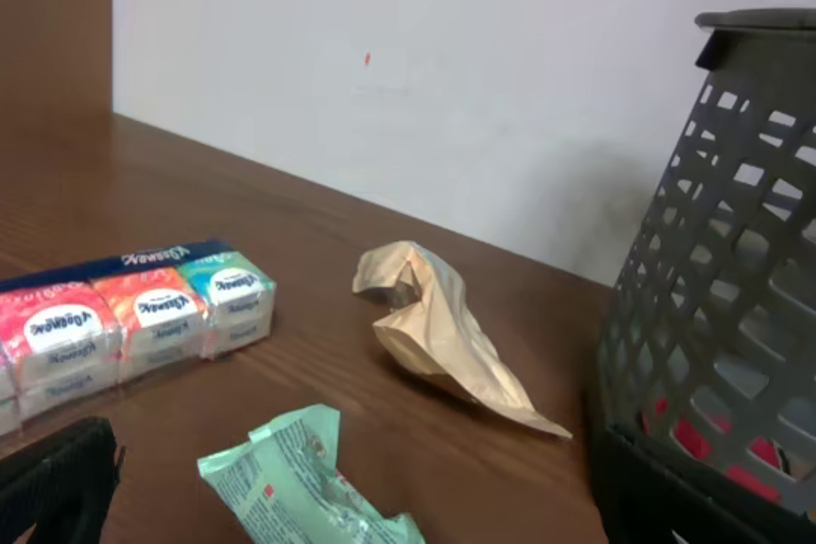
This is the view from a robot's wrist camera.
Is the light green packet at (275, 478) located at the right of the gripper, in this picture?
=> nope
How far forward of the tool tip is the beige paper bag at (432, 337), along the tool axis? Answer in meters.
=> 0.217 meters
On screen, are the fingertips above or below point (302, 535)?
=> above
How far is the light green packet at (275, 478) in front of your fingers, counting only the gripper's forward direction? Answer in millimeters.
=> 97 millimeters
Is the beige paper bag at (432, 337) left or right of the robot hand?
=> right
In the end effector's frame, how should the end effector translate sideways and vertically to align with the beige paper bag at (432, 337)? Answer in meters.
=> 0.055 meters to the right, 0.119 meters down
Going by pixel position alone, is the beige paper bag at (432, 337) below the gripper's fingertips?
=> nope
